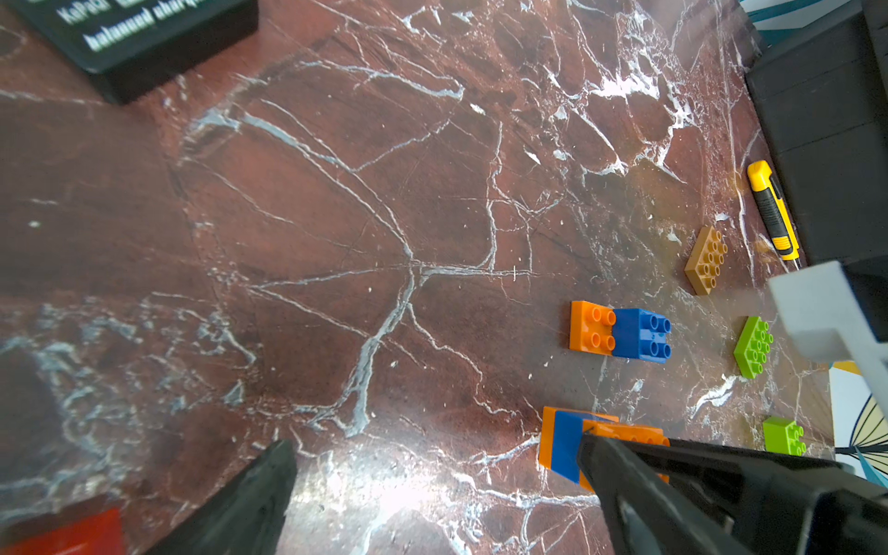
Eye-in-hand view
Q1. Is the list [the lime-green brick at 754,345, the orange lego brick at 593,318] already sorted by image x from smallest to largest, with x growing rightward?
A1. No

Q2. If a plan requires the lime-green brick at 754,345 to be left of the gripper in the camera view, is that requirement met?
A2. No

Q3. Would an on-camera flash light the orange lego brick at 593,318 more strongly than the lime-green brick at 754,345?
A3. Yes

Q4. Were both items moved onto the same ray from the camera without changing their distances, which would be the occluder, the lime-green brick at 754,345 or the orange lego brick at 593,318?
A4. The orange lego brick

